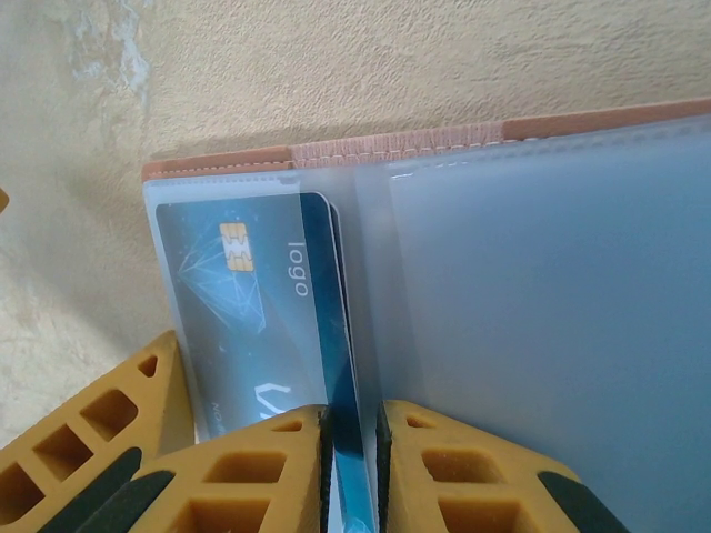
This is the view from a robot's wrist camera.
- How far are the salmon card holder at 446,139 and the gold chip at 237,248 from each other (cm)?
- Around 5.2 cm.
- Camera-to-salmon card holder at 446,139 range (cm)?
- Around 7.7 cm.
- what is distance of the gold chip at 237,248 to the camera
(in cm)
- Around 10.0 cm.
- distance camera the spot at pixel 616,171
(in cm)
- Around 6.3 cm.
